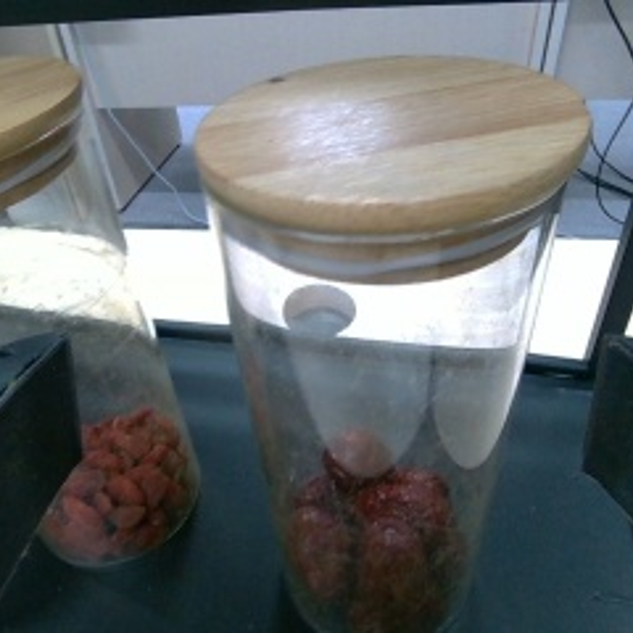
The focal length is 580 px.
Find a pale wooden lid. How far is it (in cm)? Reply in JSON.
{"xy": [394, 146], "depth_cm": 9.1}
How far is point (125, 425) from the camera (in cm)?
17.5
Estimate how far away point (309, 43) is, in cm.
143.9
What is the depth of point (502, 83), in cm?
10.7
